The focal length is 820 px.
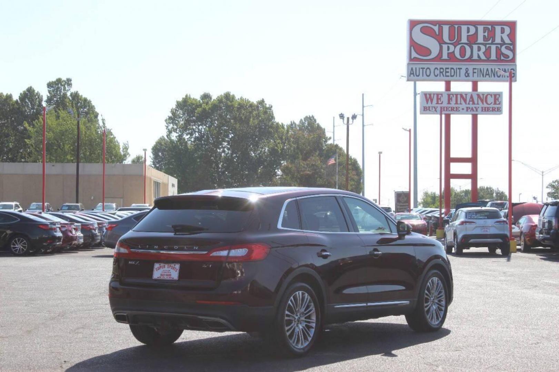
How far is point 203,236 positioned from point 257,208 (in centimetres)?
62

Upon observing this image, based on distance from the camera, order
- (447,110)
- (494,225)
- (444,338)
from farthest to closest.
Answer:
(447,110), (494,225), (444,338)

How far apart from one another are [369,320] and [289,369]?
3.76 metres

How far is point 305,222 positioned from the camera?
27.0 feet

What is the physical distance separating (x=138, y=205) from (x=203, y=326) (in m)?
51.1

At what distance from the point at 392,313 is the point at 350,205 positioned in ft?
4.30

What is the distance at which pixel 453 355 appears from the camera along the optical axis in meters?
8.06

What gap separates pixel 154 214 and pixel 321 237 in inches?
66.3

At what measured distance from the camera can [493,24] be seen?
51.8 m

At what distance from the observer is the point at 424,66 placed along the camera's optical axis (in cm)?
5066

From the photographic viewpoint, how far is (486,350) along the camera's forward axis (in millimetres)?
8320

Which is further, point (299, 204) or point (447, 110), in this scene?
point (447, 110)

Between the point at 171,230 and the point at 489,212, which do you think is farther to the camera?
the point at 489,212

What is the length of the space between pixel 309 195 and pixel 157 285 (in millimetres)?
1902

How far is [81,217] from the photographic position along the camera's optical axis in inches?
1266

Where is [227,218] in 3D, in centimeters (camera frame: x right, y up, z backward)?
(-48, -31, -762)

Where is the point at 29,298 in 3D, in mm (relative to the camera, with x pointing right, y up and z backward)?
(-4031, -1823, -13195)

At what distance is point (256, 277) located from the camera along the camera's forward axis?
7.34 meters

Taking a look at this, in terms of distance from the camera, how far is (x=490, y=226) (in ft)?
92.6

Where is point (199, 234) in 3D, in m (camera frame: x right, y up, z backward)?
(-0.74, -0.45, -7.52)

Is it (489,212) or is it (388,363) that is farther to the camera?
(489,212)

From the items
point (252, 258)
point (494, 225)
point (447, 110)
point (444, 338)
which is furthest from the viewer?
point (447, 110)

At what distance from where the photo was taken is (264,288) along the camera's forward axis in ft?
24.2
